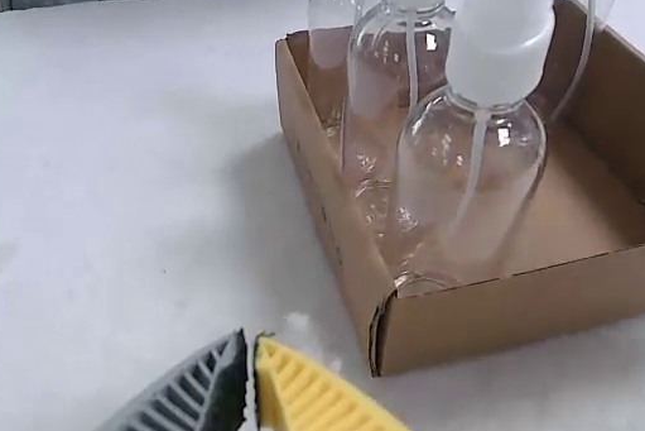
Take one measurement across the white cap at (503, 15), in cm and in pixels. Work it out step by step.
Real size ≈ 2.2 cm
Edges: (461, 8), (552, 25)
Size in the image = √((552 - 461)² + (25 - 8)²) = 93 px
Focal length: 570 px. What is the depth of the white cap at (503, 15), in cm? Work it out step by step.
Distance from the camera = focal length · real size / size in the image = 570 · 2.2 / 93 = 13.5 cm
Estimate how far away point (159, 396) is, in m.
0.103
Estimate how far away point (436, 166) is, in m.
0.167
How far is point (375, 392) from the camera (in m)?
0.217
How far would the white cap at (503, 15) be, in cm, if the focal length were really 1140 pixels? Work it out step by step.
Distance from the camera = focal length · real size / size in the image = 1140 · 2.2 / 93 = 27.0 cm
